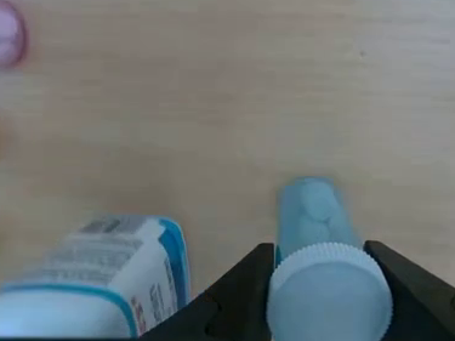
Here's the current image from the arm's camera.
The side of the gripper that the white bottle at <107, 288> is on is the left.
